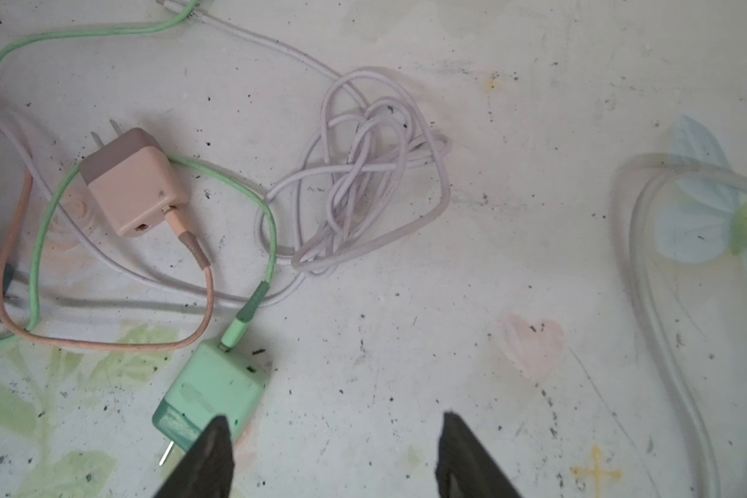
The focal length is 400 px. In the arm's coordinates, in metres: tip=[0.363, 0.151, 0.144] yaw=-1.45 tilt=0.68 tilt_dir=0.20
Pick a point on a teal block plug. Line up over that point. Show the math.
Teal block plug: pixel (220, 384)
Where the gripper would land: (347, 357)
Offset right in the picture ~ -0.062 m
Offset up in the picture ~ -0.009 m
Picture right, in the arm's axes = (cos(yaw), sin(yaw)) = (cos(-1.45), sin(-1.45)) = (0.121, -0.993)
Picture up, in the arm's axes = (-sin(yaw), cos(yaw)) = (0.993, 0.121)
Move = offset right * picture right + offset up * picture up = -0.062 * (0.121, -0.993) + (-0.009) * (0.993, 0.121) = (-0.016, 0.060) m
Target = tip + move = (0.363, 0.151) + (-0.016, 0.060) = (0.347, 0.211) m
Distance to move = sqrt((-0.016)**2 + 0.060**2) = 0.062 m
Lined up already (within 0.02 m)? 0.062 >= 0.02, so no
